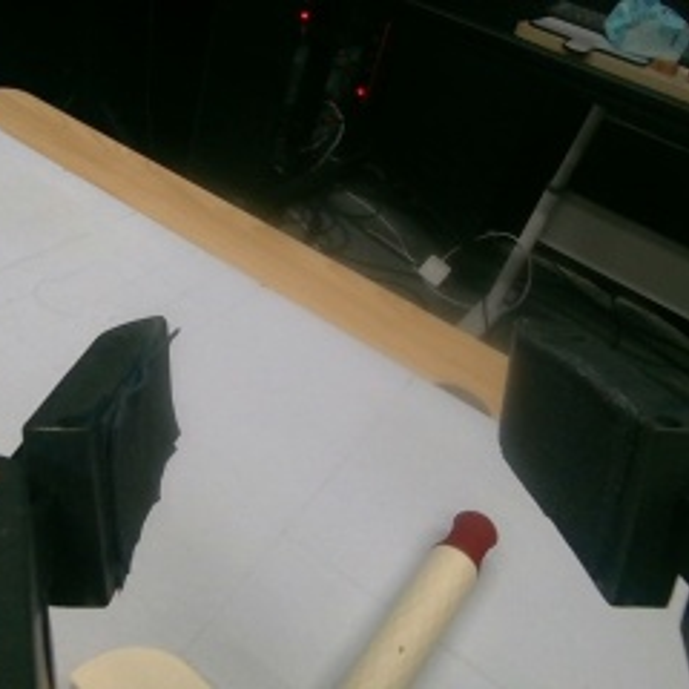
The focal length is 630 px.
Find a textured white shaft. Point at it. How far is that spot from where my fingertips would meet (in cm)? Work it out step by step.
Where the fingertips would meet: at (338, 380), depth ≈ 11.2 cm
Textured white shaft: at (397, 653), depth ≈ 23.7 cm
Ahead = object depth - fingertip depth = 23.7 - 11.2 = 12.5 cm
Right of the fingertips ≈ 3.3 cm
Down from the fingertips ≈ 11.2 cm
Straight-line distance = √(ahead² + right² + down²) = √(12.5² + 3.3² + 11.2²) = 17.1 cm
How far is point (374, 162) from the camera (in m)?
2.01
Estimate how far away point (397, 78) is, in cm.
184.1
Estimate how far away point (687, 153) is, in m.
1.33
